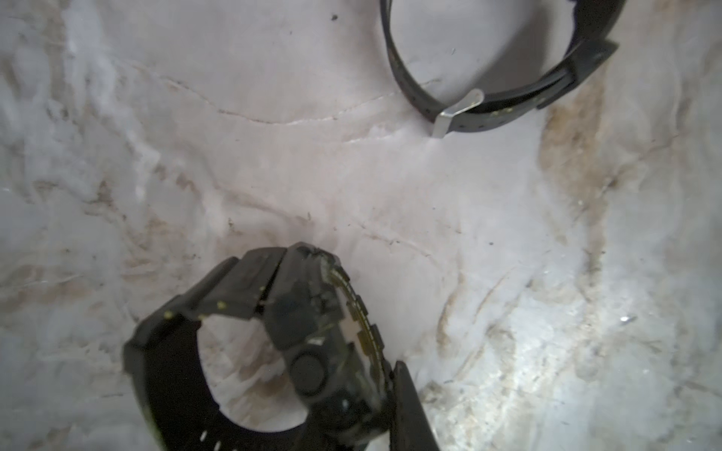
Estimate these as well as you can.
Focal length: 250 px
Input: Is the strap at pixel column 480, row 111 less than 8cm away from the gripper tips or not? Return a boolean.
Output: False
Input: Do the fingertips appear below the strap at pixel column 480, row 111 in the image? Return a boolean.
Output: True
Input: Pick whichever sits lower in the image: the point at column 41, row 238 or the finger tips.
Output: The finger tips
